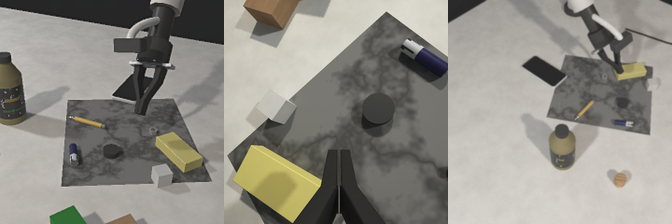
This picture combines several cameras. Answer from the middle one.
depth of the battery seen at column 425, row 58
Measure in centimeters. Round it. Approximately 17 centimeters
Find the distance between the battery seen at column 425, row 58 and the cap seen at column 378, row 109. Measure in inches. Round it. Approximately 3 inches
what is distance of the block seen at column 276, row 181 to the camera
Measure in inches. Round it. Approximately 7 inches
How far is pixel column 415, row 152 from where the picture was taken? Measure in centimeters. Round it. Approximately 17 centimeters
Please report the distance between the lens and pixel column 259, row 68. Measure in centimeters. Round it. Approximately 23 centimeters
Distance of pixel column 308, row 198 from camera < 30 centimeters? Yes
